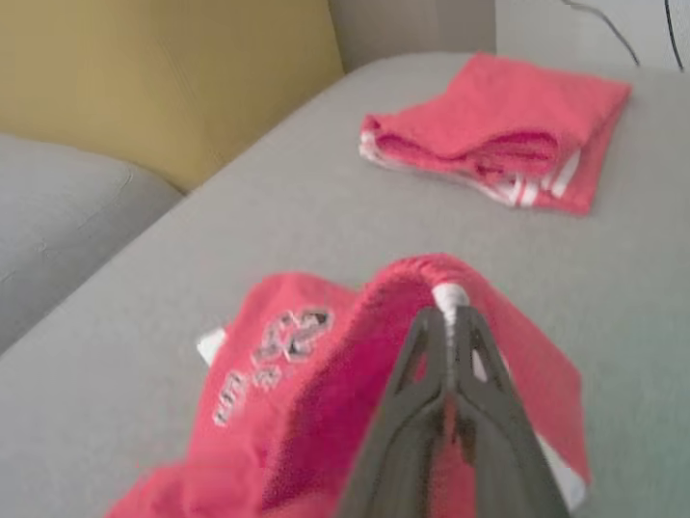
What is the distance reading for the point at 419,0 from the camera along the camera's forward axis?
0.699 meters

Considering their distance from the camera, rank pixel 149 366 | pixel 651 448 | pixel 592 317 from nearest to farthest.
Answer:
pixel 651 448 → pixel 592 317 → pixel 149 366

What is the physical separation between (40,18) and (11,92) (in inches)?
9.73

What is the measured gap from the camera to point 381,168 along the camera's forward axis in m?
0.407

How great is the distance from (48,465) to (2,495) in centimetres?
2.4

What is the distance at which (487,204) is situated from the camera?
34.0 cm

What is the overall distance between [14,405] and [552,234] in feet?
1.147

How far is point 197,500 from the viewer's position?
7.02 inches

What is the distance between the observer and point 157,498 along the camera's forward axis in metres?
0.182

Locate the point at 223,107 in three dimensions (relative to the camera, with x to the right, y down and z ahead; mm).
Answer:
(-146, -185, 610)

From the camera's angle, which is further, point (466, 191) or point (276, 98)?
point (276, 98)

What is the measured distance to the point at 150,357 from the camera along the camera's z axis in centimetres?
31.2

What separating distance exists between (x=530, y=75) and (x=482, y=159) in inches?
5.40

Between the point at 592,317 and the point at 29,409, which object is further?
the point at 29,409

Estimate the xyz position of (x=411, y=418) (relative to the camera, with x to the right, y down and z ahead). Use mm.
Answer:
(10, 25, 74)

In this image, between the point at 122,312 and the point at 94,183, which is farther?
the point at 94,183

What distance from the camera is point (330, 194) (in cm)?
39.7

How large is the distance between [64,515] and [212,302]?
134 mm

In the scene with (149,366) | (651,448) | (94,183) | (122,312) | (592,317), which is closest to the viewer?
(651,448)

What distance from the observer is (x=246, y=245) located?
0.373m

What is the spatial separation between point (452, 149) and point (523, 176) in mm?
62

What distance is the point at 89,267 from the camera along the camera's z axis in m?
0.539

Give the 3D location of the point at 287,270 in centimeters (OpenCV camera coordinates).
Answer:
(-3.8, 0.8, 33.6)
